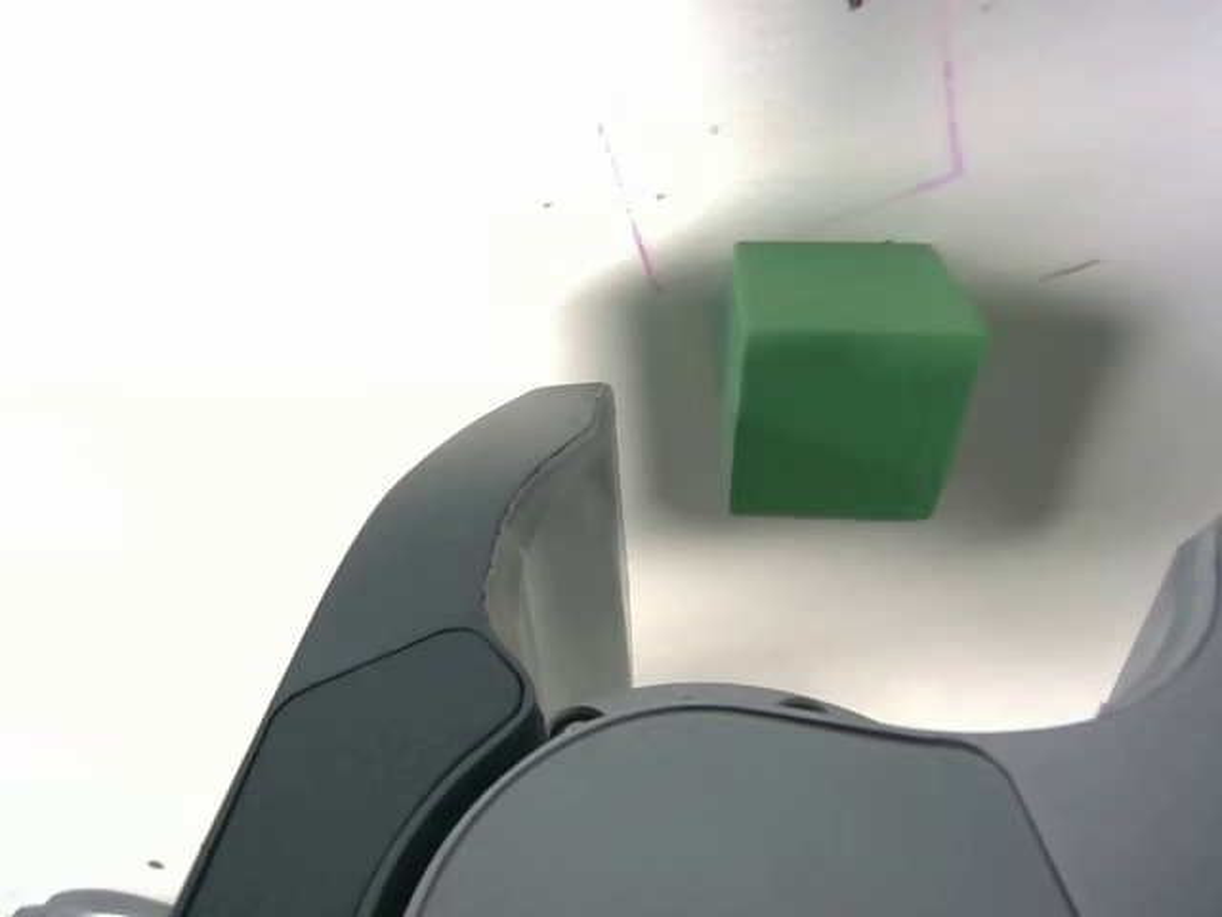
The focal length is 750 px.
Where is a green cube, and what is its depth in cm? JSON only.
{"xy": [860, 342], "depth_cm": 12.0}
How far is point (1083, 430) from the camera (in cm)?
17.1
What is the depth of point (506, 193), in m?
0.152
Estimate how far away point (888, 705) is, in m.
0.238
